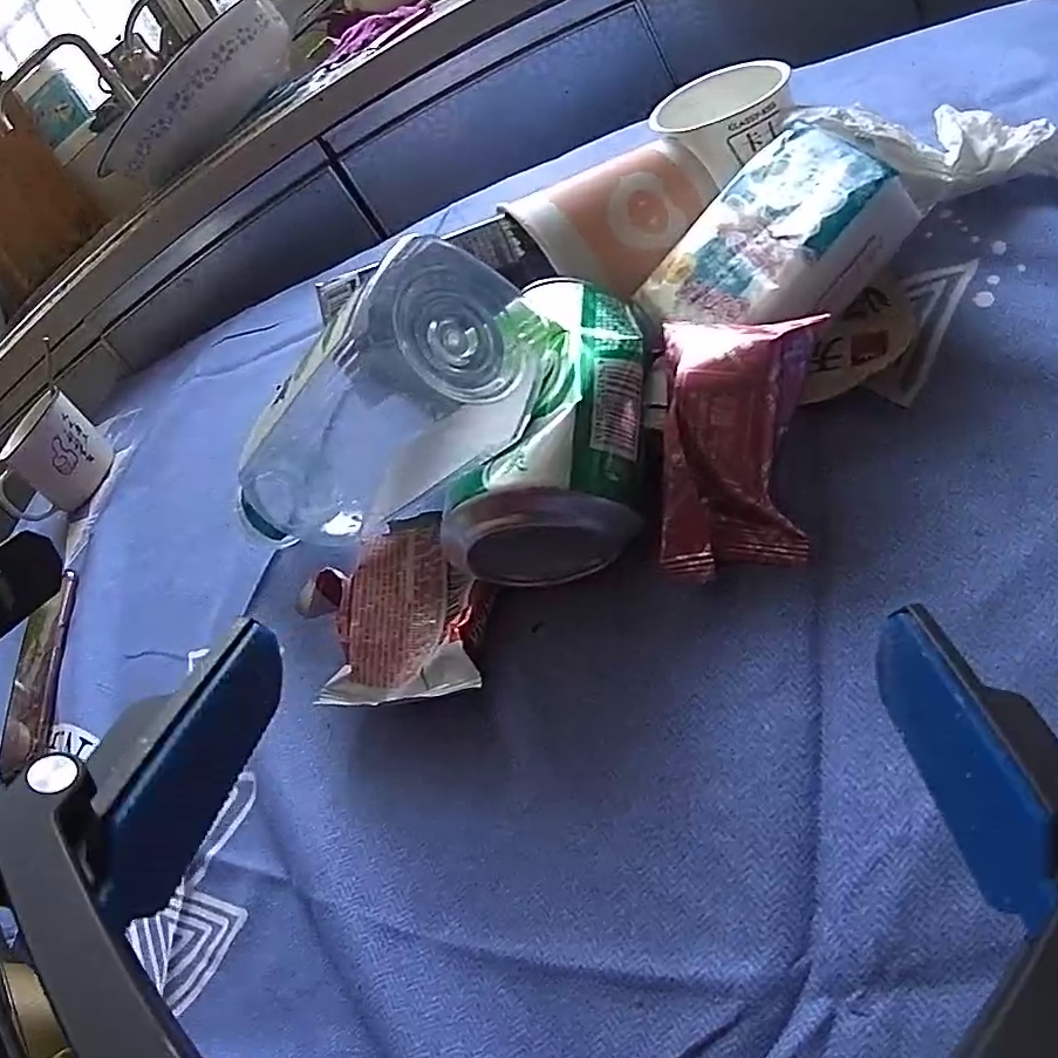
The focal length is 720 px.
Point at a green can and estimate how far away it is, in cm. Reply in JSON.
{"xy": [545, 512], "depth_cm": 21.1}
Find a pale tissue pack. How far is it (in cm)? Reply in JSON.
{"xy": [799, 232], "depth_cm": 22.5}
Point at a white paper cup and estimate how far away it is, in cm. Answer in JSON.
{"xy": [701, 127], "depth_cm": 28.4}
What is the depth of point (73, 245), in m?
1.032
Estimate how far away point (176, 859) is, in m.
0.069
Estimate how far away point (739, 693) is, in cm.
19.0
